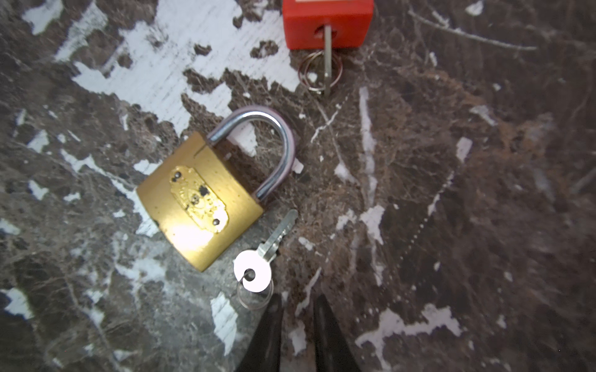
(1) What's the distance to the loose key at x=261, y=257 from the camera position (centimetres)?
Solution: I'd say 10.5 cm.
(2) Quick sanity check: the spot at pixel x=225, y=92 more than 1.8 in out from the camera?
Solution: Yes
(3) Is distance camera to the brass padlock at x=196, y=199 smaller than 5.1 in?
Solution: Yes
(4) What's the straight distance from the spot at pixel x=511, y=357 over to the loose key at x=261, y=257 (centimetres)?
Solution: It comes to 13.0 cm.
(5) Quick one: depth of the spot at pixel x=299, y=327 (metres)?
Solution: Its depth is about 0.072 m.
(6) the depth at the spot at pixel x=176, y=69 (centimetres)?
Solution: I'd estimate 11.1 cm.
